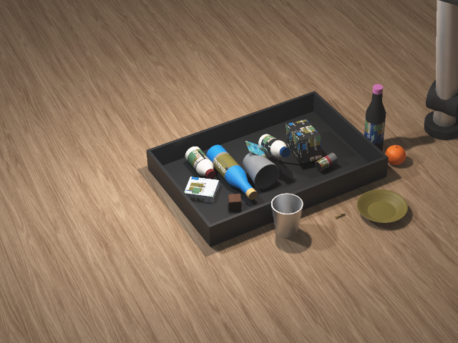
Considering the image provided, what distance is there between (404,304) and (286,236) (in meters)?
0.39

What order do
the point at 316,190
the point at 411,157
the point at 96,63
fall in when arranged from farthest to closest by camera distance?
1. the point at 96,63
2. the point at 411,157
3. the point at 316,190

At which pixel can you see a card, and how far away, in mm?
[255, 148], 3114 mm

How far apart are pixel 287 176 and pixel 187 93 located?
0.55m

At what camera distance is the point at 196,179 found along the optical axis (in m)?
3.08

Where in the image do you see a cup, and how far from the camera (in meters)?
(260, 170), 3.120 meters

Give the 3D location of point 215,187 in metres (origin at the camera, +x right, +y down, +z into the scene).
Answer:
(-0.039, 0.047, 3.049)

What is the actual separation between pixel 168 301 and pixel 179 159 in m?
0.60

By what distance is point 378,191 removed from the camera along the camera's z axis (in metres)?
3.03

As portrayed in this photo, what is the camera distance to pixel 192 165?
3129 millimetres

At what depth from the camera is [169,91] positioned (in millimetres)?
3488

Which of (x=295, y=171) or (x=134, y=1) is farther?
(x=134, y=1)

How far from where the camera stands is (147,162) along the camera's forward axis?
123.92 inches

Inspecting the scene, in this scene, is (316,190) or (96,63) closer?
(316,190)

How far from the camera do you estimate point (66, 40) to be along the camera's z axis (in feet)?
12.31

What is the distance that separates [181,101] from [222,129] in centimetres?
27.9

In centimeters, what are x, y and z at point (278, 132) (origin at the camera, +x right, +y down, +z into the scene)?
(15.7, -12.3, 329.1)

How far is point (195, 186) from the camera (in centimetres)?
305.6

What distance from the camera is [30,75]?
11.753 feet
